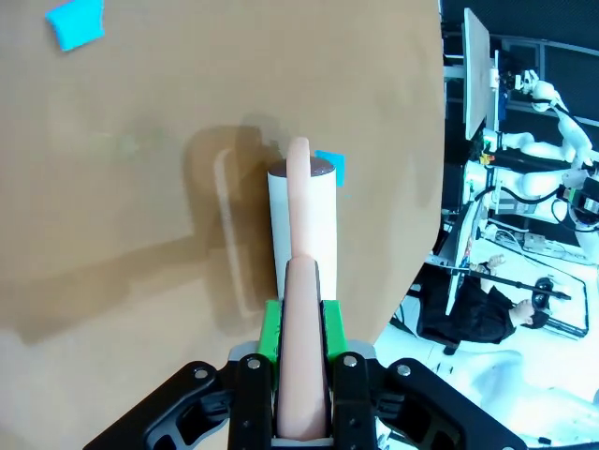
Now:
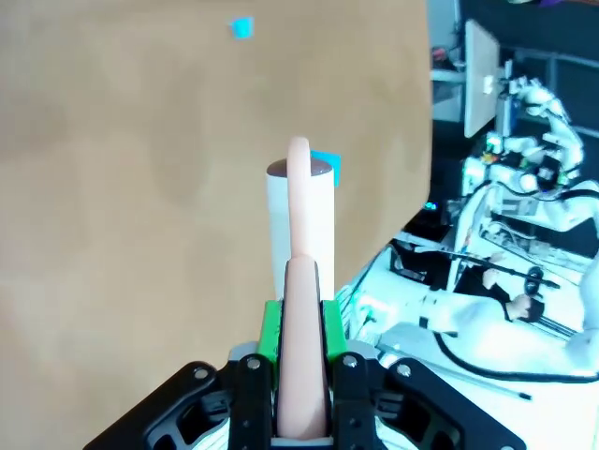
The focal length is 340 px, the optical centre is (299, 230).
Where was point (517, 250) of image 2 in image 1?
[511, 245]
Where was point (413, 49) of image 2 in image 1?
[423, 41]
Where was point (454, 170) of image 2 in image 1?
[454, 176]
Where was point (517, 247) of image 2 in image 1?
[511, 241]
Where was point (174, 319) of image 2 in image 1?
out of view
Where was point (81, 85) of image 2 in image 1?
out of view
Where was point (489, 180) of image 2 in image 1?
[493, 186]
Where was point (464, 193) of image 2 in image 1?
[465, 201]
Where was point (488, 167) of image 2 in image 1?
[490, 171]
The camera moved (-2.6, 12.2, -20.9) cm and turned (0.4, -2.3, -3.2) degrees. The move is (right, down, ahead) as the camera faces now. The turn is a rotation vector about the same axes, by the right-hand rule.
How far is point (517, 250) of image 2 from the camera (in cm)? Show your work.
Same point in image 1: (511, 245)
Lens distortion: too large to triangulate
Estimated depth ≈ 401.9 cm
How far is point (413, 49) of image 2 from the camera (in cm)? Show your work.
Same point in image 1: (423, 41)
Lens distortion: too large to triangulate
Estimated depth ≈ 64.3 cm
